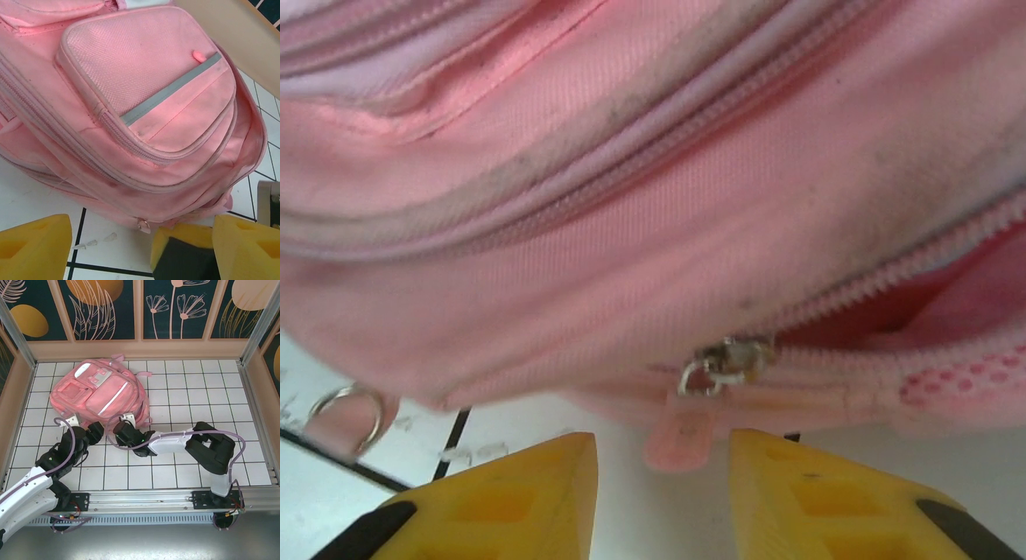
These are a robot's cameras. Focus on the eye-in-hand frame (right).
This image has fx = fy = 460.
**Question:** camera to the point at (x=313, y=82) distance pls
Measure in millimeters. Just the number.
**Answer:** 71

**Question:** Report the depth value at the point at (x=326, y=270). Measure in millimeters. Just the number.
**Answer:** 81

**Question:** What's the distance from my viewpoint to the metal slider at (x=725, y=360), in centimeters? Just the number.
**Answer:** 7.6

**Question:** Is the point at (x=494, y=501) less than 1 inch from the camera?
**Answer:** no

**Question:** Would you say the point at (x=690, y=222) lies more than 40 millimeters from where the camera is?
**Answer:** yes

